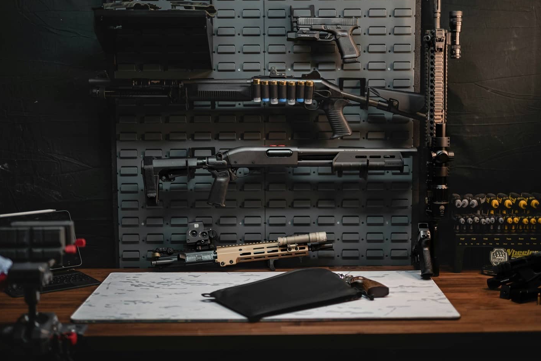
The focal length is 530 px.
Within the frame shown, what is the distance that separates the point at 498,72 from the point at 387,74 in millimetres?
639

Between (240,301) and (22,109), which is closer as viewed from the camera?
(240,301)

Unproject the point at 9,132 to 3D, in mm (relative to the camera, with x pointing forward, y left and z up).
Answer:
(2897, 1437, 266)

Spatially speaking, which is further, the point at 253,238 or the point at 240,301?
the point at 253,238

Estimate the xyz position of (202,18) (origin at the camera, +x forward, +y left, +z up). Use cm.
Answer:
(253, 33, 78)

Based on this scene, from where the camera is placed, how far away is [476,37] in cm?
291

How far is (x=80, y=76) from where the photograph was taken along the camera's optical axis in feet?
9.43

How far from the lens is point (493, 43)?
291cm

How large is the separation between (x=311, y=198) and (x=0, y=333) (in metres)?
1.63

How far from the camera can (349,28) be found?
2745 mm

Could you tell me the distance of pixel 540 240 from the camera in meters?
2.75

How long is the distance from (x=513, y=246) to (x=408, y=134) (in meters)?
0.80

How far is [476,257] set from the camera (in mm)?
2844

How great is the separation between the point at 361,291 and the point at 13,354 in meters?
1.45

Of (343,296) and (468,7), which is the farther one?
(468,7)

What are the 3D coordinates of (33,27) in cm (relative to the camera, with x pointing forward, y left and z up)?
(285, 128, 83)

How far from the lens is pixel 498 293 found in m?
2.46

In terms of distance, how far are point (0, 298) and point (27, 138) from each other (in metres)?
0.91

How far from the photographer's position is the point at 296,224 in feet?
9.62

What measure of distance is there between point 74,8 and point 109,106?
557mm

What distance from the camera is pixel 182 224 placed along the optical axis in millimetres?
2920
